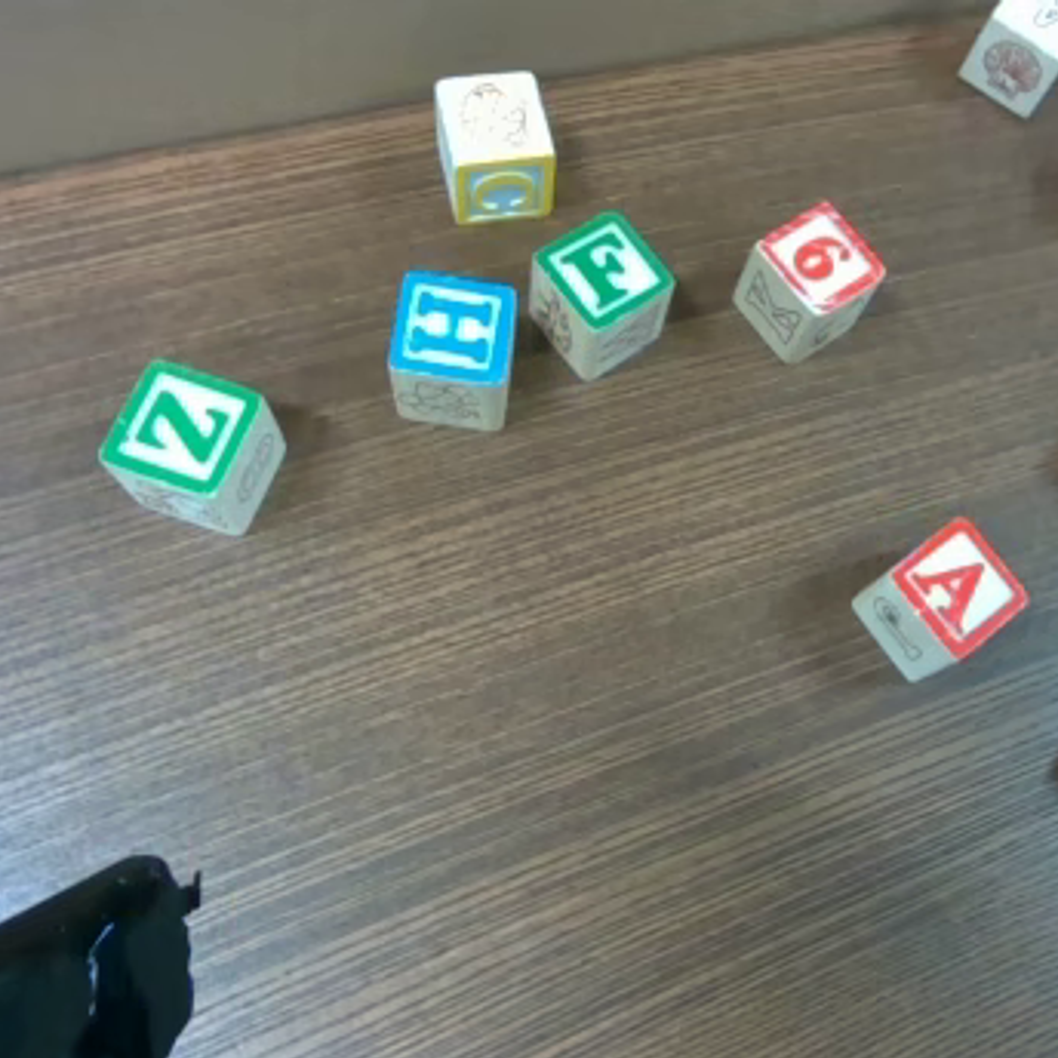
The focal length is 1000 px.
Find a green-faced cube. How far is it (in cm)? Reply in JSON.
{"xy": [601, 281], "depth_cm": 27.7}
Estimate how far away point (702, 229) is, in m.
0.325
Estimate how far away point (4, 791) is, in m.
0.240
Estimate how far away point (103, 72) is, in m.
0.276
